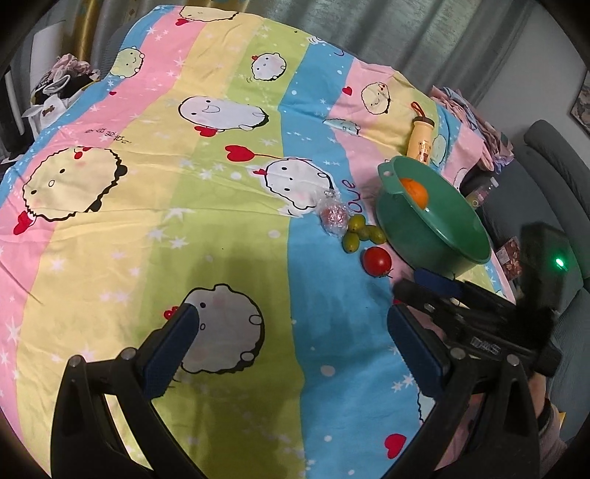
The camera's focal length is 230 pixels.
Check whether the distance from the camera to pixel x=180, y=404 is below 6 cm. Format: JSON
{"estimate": false}

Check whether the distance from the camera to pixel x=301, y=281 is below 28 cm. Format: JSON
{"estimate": true}

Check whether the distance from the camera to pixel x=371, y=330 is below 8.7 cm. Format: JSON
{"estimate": false}

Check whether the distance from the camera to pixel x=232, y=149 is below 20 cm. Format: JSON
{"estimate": false}

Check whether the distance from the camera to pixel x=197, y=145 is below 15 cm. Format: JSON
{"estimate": false}

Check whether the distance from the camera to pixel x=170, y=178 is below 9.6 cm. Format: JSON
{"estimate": false}

